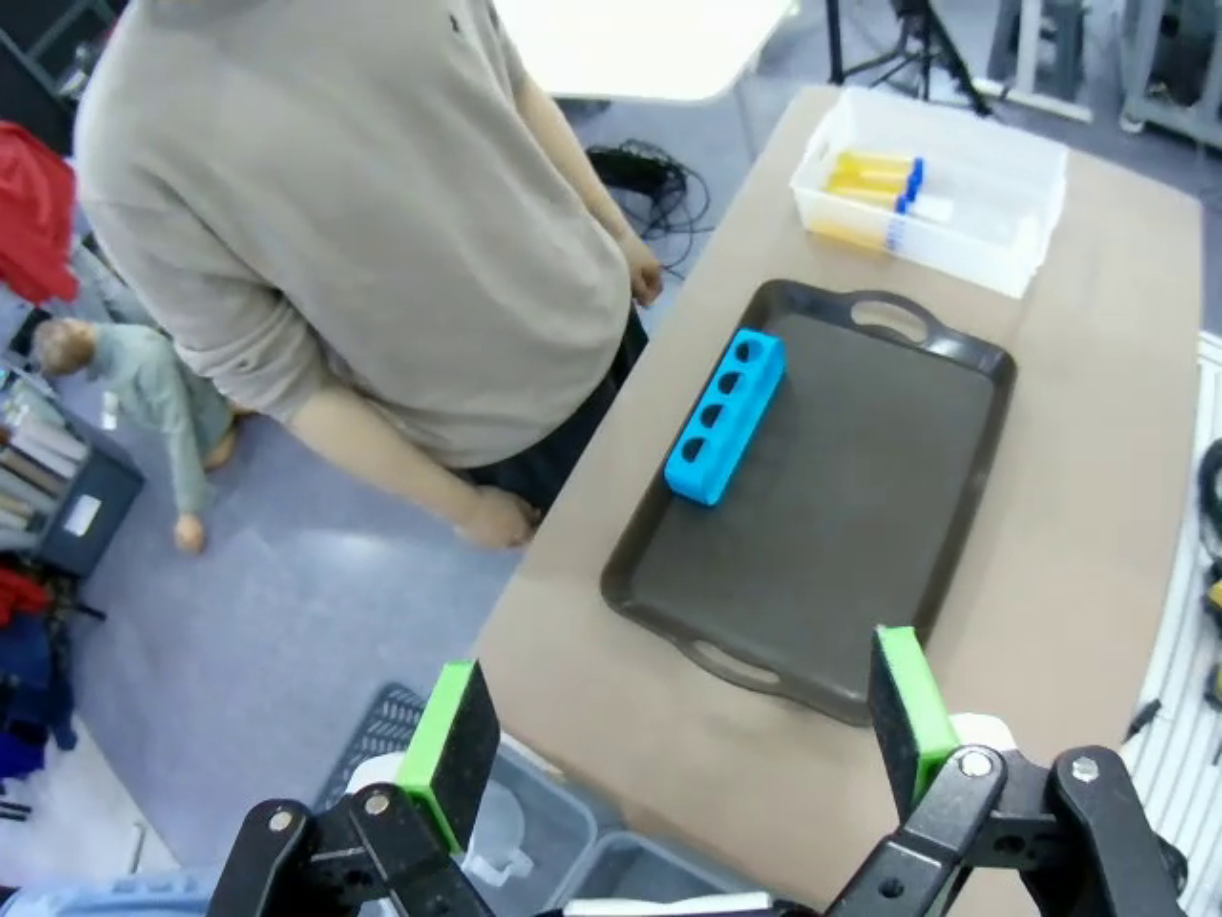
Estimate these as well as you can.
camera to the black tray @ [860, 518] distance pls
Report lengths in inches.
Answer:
~23.9 in
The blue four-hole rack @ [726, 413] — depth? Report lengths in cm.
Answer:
~63.5 cm
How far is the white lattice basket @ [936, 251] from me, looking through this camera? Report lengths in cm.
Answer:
~66.5 cm
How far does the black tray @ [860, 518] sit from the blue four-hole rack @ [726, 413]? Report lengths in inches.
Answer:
~6.2 in
